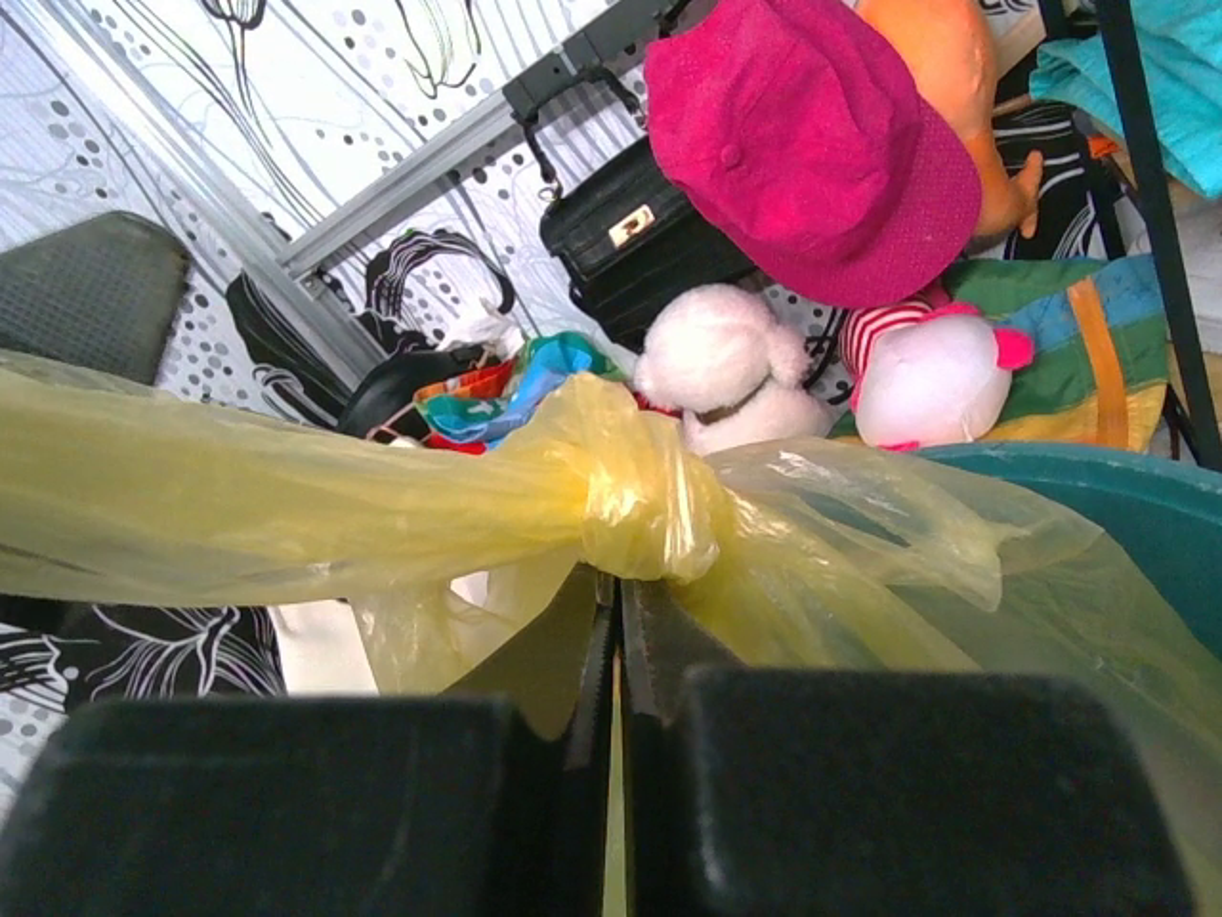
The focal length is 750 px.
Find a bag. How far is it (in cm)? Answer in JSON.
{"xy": [634, 247], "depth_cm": 63.5}
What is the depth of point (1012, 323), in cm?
58.0
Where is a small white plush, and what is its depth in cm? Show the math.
Position in the image: (722, 363)
Endpoints: (634, 381), (805, 353)
Span in pixels = √((805 − 634)² + (381 − 353)²) = 173 px
Real span ≈ 15.3 cm
Distance = focal length × real span ÷ span in pixels = 750 × 15.3 ÷ 173 = 66.3 cm
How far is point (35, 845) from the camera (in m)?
0.031
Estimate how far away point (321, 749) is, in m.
0.033
